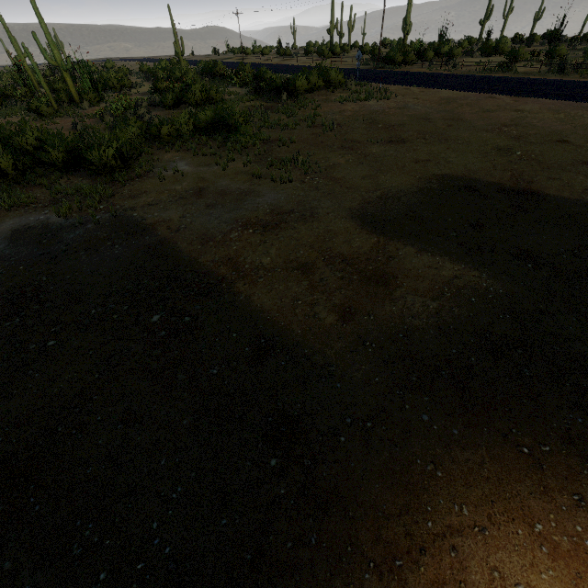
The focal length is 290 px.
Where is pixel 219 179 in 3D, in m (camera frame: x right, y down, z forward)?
(-3.26, -4.97, 12.78)

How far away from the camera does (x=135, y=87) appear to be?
40844mm

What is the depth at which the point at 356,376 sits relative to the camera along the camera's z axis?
4945 mm

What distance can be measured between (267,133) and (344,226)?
1246 cm

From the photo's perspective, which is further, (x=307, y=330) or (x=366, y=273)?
(x=366, y=273)

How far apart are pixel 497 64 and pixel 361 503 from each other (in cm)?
4502

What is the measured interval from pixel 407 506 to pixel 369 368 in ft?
6.52

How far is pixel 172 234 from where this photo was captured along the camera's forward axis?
923cm

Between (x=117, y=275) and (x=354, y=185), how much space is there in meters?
8.57

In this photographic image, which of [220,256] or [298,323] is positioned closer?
[298,323]

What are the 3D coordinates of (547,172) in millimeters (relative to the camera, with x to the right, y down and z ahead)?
(9302, -4474, 10805)

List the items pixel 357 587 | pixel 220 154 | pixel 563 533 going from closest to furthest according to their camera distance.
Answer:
pixel 357 587, pixel 563 533, pixel 220 154

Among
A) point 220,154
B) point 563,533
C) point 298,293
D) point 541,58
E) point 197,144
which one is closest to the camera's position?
point 563,533

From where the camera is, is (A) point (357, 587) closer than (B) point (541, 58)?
Yes

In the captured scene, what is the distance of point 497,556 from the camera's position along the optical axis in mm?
3104

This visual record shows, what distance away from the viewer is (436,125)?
16.5m

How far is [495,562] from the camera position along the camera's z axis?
10.1 feet

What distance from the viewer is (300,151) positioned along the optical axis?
14859 mm

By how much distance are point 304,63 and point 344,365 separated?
6048 cm

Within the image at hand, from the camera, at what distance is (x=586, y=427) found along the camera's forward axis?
13.5 feet

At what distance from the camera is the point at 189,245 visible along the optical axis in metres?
8.64

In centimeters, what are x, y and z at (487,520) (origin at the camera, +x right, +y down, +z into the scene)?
(221, 258, 335)

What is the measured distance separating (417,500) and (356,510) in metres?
0.76
